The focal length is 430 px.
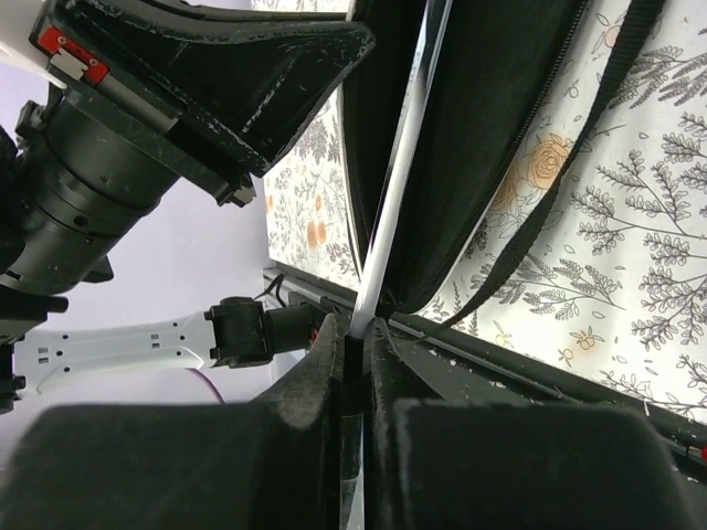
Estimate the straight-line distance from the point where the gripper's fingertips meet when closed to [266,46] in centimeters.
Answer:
12.6

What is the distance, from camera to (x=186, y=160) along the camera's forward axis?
182mm

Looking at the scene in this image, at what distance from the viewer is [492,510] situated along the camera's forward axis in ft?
0.093

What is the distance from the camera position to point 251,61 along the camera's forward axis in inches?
7.29

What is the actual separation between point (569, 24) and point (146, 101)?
0.196 m

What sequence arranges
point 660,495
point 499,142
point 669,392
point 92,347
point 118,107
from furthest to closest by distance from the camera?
point 92,347, point 499,142, point 669,392, point 118,107, point 660,495

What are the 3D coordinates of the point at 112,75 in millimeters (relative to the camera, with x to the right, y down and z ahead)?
(-89, -70, 155)

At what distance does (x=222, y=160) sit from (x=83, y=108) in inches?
2.33

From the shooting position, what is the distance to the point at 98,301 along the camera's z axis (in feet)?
2.537

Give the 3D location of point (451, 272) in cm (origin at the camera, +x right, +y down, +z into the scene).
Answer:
(6.3, 0.2, 29.4)

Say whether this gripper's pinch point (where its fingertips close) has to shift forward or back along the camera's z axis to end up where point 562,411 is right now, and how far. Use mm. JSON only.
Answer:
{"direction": "back", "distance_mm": 116}

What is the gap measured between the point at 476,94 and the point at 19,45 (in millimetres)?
212

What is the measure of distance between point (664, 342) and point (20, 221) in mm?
293

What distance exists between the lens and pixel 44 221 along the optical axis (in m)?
0.194

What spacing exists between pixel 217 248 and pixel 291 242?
0.762ft

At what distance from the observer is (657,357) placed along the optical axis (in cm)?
19.3

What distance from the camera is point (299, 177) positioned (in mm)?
617

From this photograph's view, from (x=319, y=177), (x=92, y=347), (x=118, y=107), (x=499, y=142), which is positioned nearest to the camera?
(x=118, y=107)

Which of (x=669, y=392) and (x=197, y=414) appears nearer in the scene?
(x=197, y=414)

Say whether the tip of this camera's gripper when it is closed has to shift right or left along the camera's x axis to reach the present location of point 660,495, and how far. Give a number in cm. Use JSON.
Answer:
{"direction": "right", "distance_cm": 2.2}

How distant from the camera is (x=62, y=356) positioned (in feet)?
1.449

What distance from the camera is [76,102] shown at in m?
0.154

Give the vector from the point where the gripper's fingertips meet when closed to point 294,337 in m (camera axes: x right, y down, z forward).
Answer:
(-0.084, 0.072, 0.435)

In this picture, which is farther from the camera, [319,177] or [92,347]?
[319,177]

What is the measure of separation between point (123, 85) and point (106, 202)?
5.8 centimetres

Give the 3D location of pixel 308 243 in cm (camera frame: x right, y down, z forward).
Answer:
(-6.9, -3.7, 61.2)

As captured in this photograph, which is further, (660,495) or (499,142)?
(499,142)
